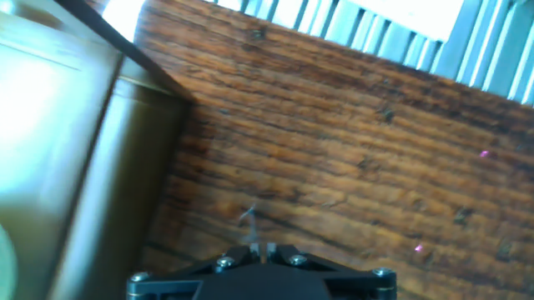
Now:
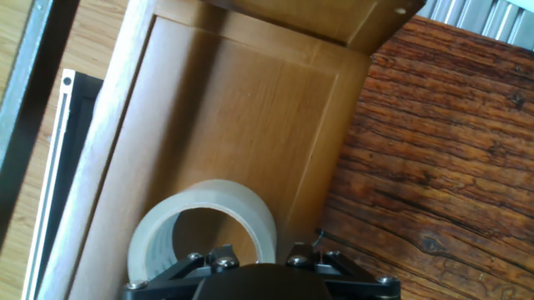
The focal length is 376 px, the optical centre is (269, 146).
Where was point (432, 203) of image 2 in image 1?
[303, 222]
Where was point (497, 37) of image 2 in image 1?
[365, 49]
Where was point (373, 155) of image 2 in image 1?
[240, 171]
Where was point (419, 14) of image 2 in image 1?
[281, 24]
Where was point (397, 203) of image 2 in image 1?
[266, 223]
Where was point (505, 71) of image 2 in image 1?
[373, 83]
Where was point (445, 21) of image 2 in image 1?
[311, 31]
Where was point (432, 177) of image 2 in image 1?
[302, 194]
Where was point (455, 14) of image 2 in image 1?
[321, 25]
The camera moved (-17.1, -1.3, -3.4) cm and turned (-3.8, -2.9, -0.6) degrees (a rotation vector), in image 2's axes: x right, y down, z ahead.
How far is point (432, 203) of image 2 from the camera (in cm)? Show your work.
In image 1: (303, 222)
Lens distortion: small
Without the rotation = (303, 222) rotated by (3.8, 2.9, 0.6) degrees = (321, 197)
Shift in x = 321 − 432 = -111 px
Pixels from centre = 321 − 269 = 52 px
Depth = (focal length × move right − pixels from centre × move ahead) ÷ shift = (376 × (-17.1) − 52 × (-3.4)) ÷ (-111) = (-6429.6 − (-176.8)) ÷ (-111) = -6252.8 ÷ (-111) = 56.3 cm
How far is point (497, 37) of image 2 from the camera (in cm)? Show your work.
In image 1: (365, 49)
Lens distortion: small
Without the rotation = (365, 49) rotated by (3.8, 2.9, 0.6) degrees = (389, 21)
Shift in x = 389 − 497 = -108 px
Pixels from centre = 389 − 269 = 120 px
Depth = (focal length × move right − pixels from centre × move ahead) ÷ shift = (376 × (-17.1) − 120 × (-3.4)) ÷ (-108) = (-6429.6 − (-408)) ÷ (-108) = -6021.6 ÷ (-108) = 55.8 cm
